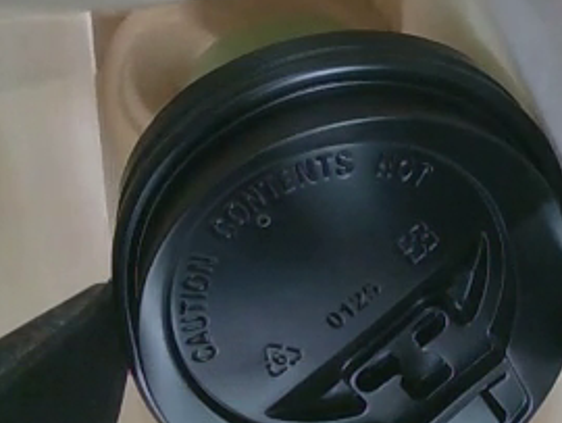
What is the distance between the camera and the spot at pixel (396,92)? Report lengths in meters. Just the number. Answer: 0.140
At what distance from the camera does the takeout coffee located at (348,271) appear? Report lengths in meters. Just the number. Answer: 0.143
Could you estimate how far the spot at pixel (442,136) is from the camera? Report lengths in meters. Just the number. Answer: 0.137
Can you measure the takeout coffee located at (348,271) to the spot at pixel (461,259)? Report lengths in meters. Just the number. Answer: 0.020
What distance separates the spot at pixel (194,198) from the camera? Report lengths in meters. Just the number. Answer: 0.136
Guess how far the spot at pixel (111,415) is from the lens. Report lengths in meters. Just the number. Answer: 0.142
Estimate the true distance between the spot at pixel (456,367) and the spot at pixel (134,205). Report lengths in meters. Just the number. Answer: 0.064
